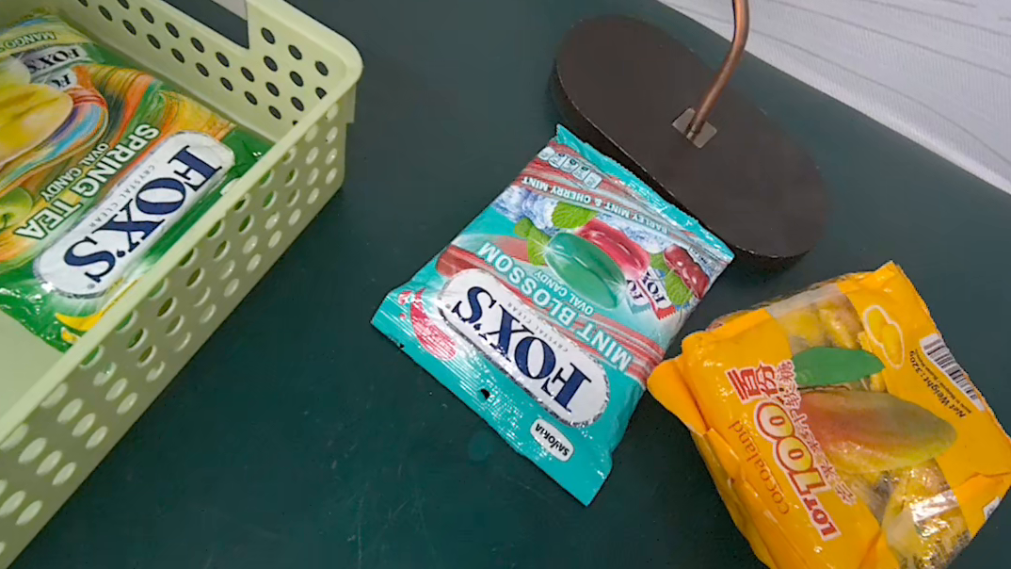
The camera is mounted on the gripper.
Estimate the teal packet's real width, not how big it looks in the image. 0.126 meters
